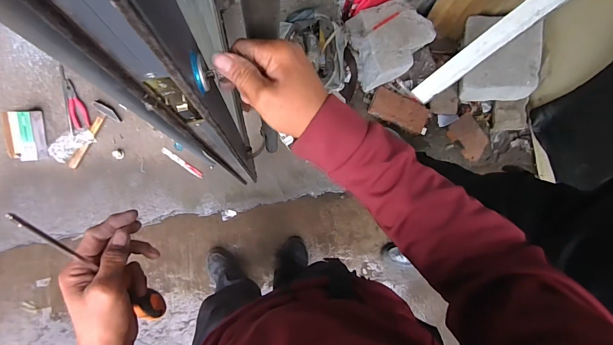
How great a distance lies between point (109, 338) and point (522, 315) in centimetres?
35.2

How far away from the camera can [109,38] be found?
0.637ft

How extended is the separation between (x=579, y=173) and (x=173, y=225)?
1.28m

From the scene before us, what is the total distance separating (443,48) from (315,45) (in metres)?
0.53

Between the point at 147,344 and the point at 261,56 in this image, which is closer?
the point at 261,56

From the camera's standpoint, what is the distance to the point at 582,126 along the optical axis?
0.98 meters

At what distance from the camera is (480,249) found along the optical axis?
0.31 metres

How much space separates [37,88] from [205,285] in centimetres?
79.9

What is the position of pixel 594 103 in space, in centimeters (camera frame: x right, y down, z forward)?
(78.0, -18.8, 93.0)

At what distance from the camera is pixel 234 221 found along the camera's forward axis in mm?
1214

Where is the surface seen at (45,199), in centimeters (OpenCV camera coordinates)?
(-83.8, 8.6, 110.3)

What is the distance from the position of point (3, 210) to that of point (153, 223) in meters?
0.43

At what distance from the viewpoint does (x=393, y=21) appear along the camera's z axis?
1121mm

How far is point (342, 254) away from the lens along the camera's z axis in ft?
4.03

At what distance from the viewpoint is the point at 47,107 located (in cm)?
104.4

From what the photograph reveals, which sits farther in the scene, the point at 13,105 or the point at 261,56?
the point at 13,105

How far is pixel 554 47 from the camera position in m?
1.08

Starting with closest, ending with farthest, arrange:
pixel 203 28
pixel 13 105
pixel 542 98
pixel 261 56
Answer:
pixel 261 56
pixel 203 28
pixel 13 105
pixel 542 98

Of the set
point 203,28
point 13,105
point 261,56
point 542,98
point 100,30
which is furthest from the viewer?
point 542,98

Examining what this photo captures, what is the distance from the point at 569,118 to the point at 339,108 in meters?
1.06

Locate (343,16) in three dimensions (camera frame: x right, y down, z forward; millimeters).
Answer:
(128, -535, 1182)

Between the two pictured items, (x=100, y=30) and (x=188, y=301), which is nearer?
(x=100, y=30)

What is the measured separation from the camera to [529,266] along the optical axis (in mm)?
286
